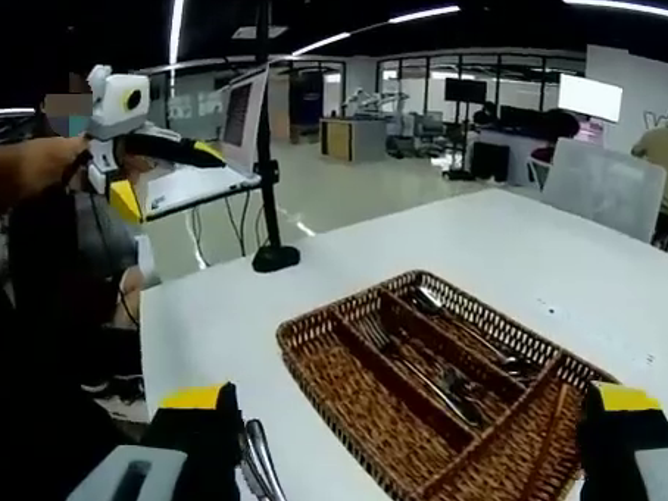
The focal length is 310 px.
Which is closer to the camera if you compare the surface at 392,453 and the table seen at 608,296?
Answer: surface at 392,453
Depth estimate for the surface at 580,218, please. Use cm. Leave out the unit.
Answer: 77.0
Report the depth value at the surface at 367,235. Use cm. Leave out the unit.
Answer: 72.0
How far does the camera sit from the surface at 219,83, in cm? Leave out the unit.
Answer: 554.3
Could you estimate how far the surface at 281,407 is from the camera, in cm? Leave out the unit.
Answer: 32.5
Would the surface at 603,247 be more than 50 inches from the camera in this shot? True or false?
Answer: False.
